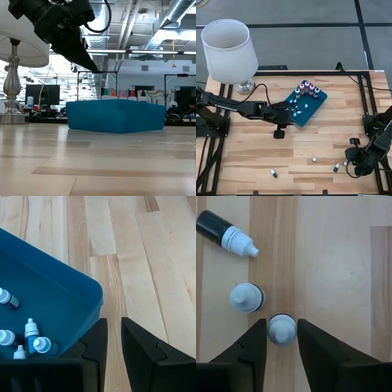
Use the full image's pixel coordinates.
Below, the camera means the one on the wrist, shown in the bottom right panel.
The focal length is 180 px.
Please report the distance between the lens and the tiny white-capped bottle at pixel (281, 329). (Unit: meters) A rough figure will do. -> 0.10 m
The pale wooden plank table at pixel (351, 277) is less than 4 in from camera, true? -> no
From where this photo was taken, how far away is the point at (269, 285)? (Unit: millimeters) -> 134 mm
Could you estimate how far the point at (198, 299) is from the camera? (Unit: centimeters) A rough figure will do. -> 13 cm
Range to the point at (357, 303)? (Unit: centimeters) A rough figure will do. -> 14 cm
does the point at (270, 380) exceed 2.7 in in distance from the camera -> yes
